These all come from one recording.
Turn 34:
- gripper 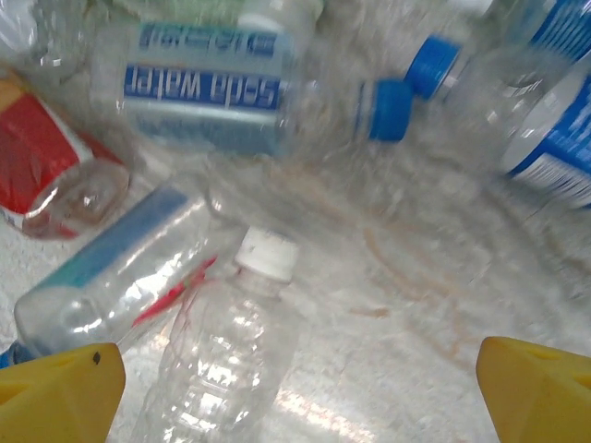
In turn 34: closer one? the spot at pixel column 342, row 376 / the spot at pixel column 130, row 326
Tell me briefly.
Should be the spot at pixel column 130, row 326.
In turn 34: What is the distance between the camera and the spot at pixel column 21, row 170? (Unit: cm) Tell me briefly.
17.3 centimeters, roughly.
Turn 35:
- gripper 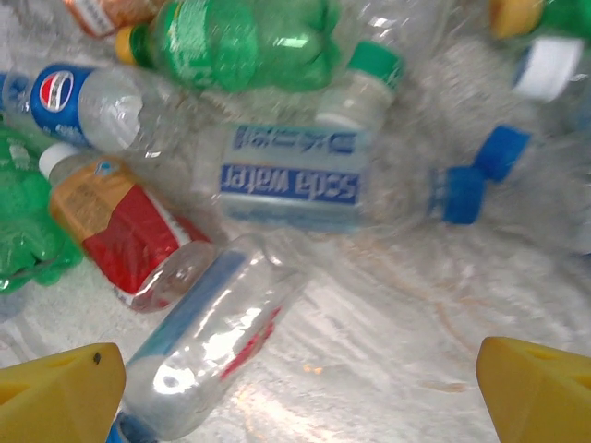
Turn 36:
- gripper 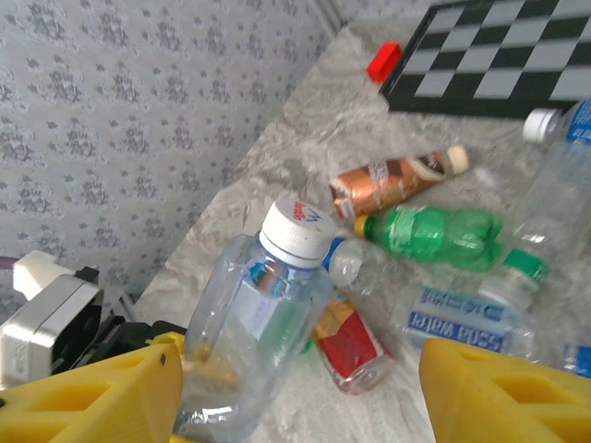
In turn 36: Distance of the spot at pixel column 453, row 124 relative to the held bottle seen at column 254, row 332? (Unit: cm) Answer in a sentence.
That's roughly 42.4 centimeters.
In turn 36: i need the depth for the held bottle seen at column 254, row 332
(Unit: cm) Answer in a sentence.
Its depth is about 16.2 centimeters.
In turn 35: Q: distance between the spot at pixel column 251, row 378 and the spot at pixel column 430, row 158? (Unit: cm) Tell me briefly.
Roughly 18.7 centimeters in a straight line.
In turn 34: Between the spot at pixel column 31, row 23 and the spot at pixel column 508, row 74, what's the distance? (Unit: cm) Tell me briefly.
24.2 centimeters or so.
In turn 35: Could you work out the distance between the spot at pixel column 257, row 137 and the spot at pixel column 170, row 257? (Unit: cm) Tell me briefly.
roughly 8.3 centimeters
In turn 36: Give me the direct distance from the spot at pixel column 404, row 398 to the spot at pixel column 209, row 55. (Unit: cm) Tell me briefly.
About 62.6 centimeters apart.
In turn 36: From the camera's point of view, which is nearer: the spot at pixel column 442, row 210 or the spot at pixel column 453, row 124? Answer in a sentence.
The spot at pixel column 442, row 210 is closer.
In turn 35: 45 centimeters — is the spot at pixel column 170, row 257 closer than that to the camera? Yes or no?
Yes.
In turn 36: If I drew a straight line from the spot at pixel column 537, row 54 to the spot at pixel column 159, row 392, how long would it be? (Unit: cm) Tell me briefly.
Somewhere around 50.1 centimeters.
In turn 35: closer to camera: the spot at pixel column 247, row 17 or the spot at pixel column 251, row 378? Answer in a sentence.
The spot at pixel column 247, row 17 is closest.
